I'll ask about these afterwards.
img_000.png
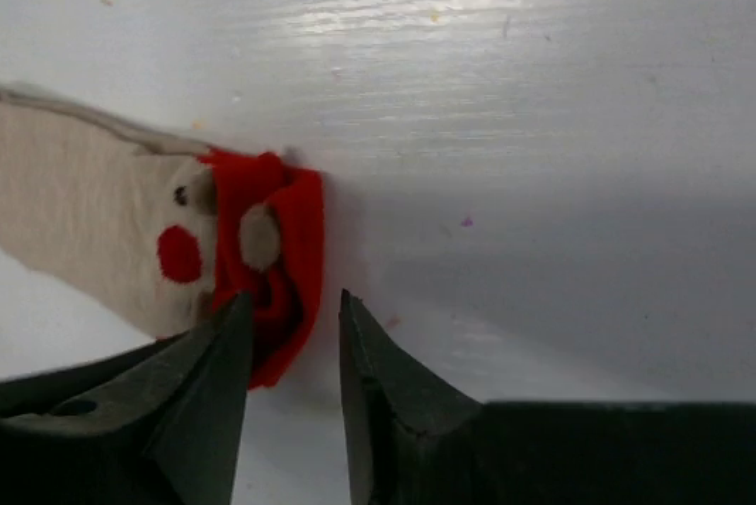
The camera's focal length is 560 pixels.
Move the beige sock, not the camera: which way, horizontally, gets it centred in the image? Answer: Right.
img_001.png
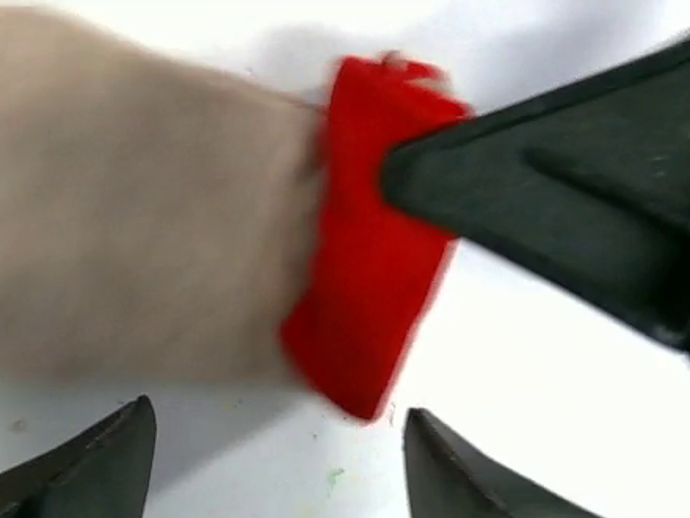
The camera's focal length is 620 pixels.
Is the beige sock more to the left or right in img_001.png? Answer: Left.
